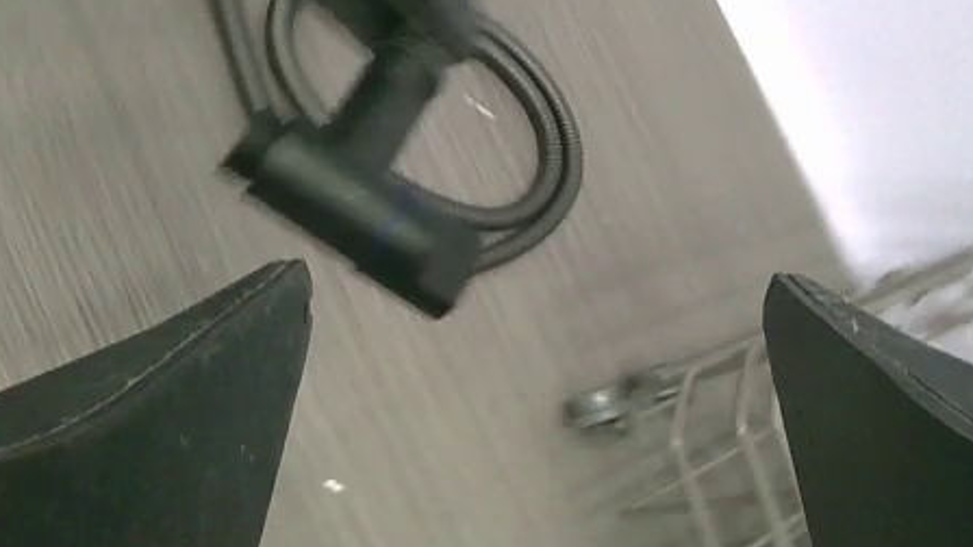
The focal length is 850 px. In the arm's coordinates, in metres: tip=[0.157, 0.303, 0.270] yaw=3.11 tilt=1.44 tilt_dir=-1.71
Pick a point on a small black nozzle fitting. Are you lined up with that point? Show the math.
Small black nozzle fitting: pixel (350, 205)
Spot straight below the gripper: (117, 487)
Error right in the picture ≈ -0.013 m, after correcting for the viewing angle (in raw pixels, the point is right of the landing spot)
Error up in the picture ≈ 0.033 m
Picture right, in the arm's axes = (cos(yaw), sin(yaw)) = (cos(3.11), sin(3.11)) = (-1.000, 0.032)
Picture up, in the arm's axes = (-sin(yaw), cos(yaw)) = (-0.032, -1.000)
Move = error right × picture right + error up × picture up = -0.013 × (-1.000, 0.032) + 0.033 × (-0.032, -1.000) = (0.012, -0.033) m
New position = tip + move = (0.157, 0.303) + (0.012, -0.033) = (0.169, 0.270) m
Distance to move = √(0.012² + (-0.033)²) = 0.035 m
Lined up (within 0.02 m)? 0.035 ≥ 0.02, so no
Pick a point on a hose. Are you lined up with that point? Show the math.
Hose: pixel (524, 222)
Spot straight below the gripper: (117, 487)
Error right in the picture ≈ 0.181 m
Error up in the picture ≈ 0.169 m
Picture right, in the arm's axes = (cos(yaw), sin(yaw)) = (cos(3.11), sin(3.11)) = (-1.000, 0.032)
Picture up, in the arm's axes = (-sin(yaw), cos(yaw)) = (-0.032, -1.000)
Move = error right × picture right + error up × picture up = 0.181 × (-1.000, 0.032) + 0.169 × (-0.032, -1.000) = (-0.186, -0.163) m
New position = tip + move = (0.157, 0.303) + (-0.186, -0.163) = (-0.029, 0.140) m
Distance to move = √((-0.186)² + (-0.163)²) = 0.247 m
Lined up (within 0.02 m)? 0.247 ≥ 0.02, so no
